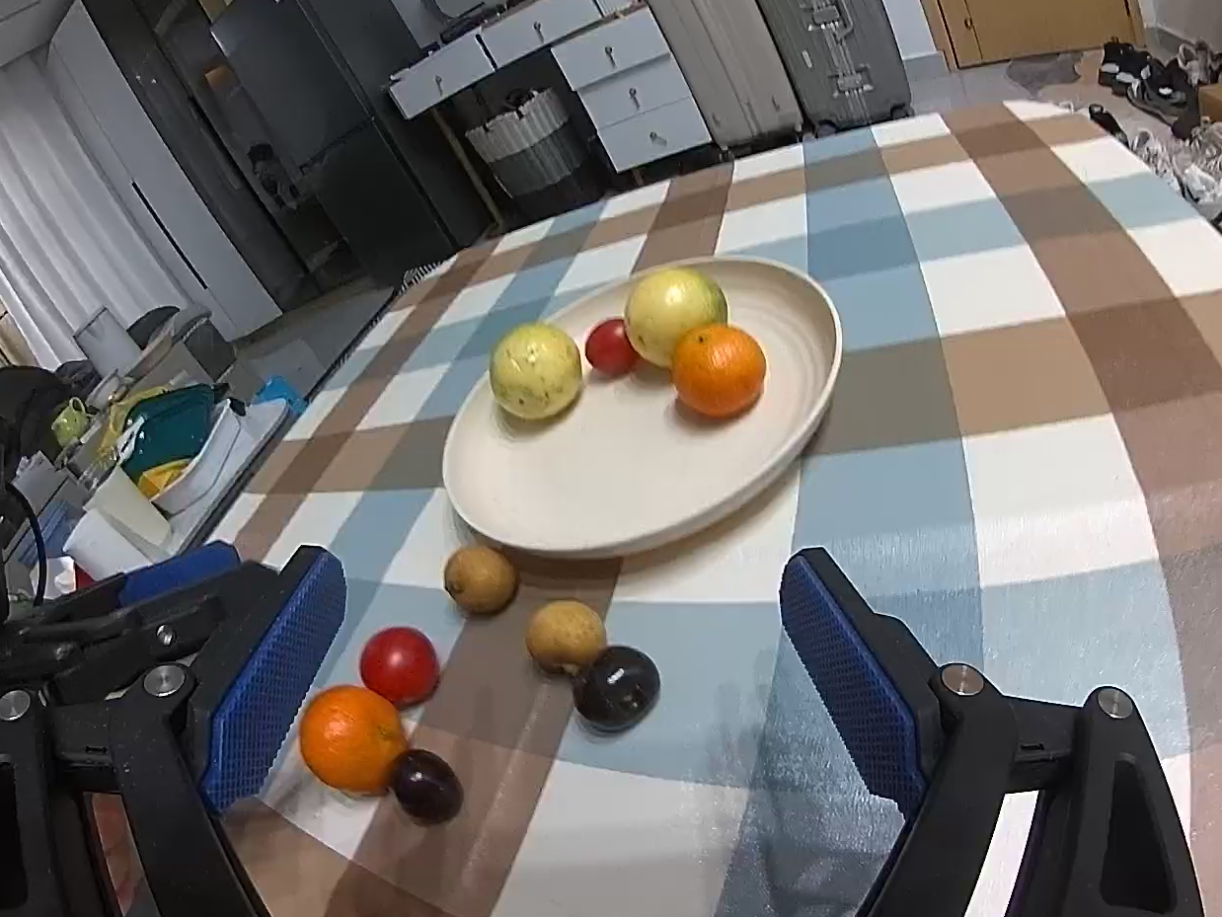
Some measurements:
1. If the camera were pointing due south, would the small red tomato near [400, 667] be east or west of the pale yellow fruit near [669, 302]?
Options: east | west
east
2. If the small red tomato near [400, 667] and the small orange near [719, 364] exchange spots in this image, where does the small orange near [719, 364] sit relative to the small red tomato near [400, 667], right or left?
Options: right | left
left
